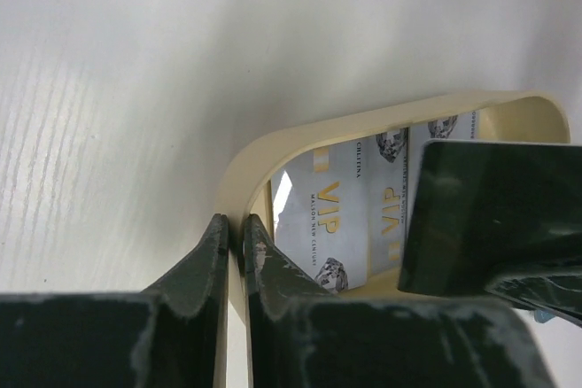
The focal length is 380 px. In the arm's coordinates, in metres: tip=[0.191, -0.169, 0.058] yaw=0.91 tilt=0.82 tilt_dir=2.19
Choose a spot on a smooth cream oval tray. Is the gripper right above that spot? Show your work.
Smooth cream oval tray: pixel (522, 117)
Going straight down, the gripper lands at: (210, 203)
Error right in the image ≈ 0.173 m
Error up in the image ≈ 0.043 m
Image right, in the arm's axes = (cos(yaw), sin(yaw)) = (cos(0.91), sin(0.91)) = (0.614, 0.790)
Image up, in the arm's axes = (-sin(yaw), cos(yaw)) = (-0.790, 0.614)
Move = error right × image right + error up × image up = 0.173 × (0.614, 0.790) + 0.043 × (-0.790, 0.614) = (0.072, 0.163) m
New position = tip + move = (0.191, -0.169) + (0.072, 0.163) = (0.263, -0.006) m
Distance to move = √(0.072² + 0.163²) = 0.178 m
Lined up (within 0.02 m)? 0.178 ≥ 0.02, so no
